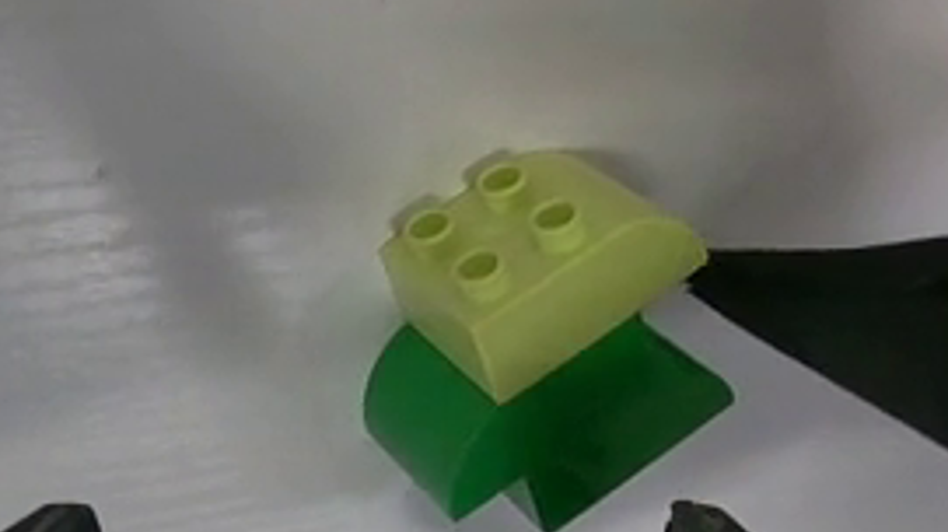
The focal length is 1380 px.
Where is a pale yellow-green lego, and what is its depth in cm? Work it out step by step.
Pixel: (512, 271)
Edge pixels: (418, 331), (627, 191)
Size in pixels = sqrt((627 - 418)**2 + (331 - 191)**2) = 252 px
Actual size ~ 4.4 cm
Depth = focal length * actual size / size in pixels = 1380 * 4.4 / 252 = 24.1 cm
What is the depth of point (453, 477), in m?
0.24
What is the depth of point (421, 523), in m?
0.29
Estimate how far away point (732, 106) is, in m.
0.28
